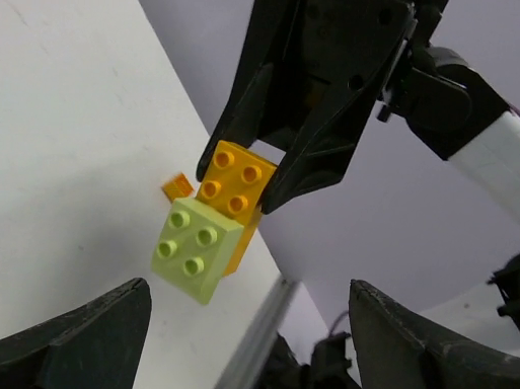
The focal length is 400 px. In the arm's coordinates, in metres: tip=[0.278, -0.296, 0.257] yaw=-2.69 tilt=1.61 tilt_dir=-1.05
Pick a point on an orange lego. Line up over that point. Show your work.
Orange lego: at (234, 181)
Going straight down, the gripper lands: left of the image
Offset right in the image ≈ -0.004 m
Offset up in the image ≈ 0.065 m
Image right, in the arm's axes = (cos(yaw), sin(yaw)) = (cos(-2.69), sin(-2.69)) = (-0.900, -0.436)
Image up, in the arm's axes = (-sin(yaw), cos(yaw)) = (0.436, -0.900)
Move = offset right × image right + offset up × image up = -0.004 × (-0.900, -0.436) + 0.065 × (0.436, -0.900) = (0.032, -0.057) m
Goal = tip + move = (0.278, -0.296) + (0.032, -0.057) = (0.310, -0.353) m
Length of the move = √(0.032² + (-0.057)²) = 0.065 m
Lined up already (within 0.02 m)? 0.065 ≥ 0.02, so no
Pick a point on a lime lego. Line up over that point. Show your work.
Lime lego: at (197, 249)
Going straight down, the gripper lands: left of the image
Offset right in the image ≈ 0.000 m
Offset up in the image ≈ 0.034 m
Image right, in the arm's axes = (cos(yaw), sin(yaw)) = (cos(-2.69), sin(-2.69)) = (-0.900, -0.436)
Image up, in the arm's axes = (-sin(yaw), cos(yaw)) = (0.436, -0.900)
Move = offset right × image right + offset up × image up = 0.000 × (-0.900, -0.436) + 0.034 × (0.436, -0.900) = (0.015, -0.031) m
Goal = tip + move = (0.278, -0.296) + (0.015, -0.031) = (0.293, -0.327) m
Length of the move = √(0.015² + (-0.031)²) = 0.034 m
Lined up already (within 0.02 m)? 0.034 ≥ 0.02, so no
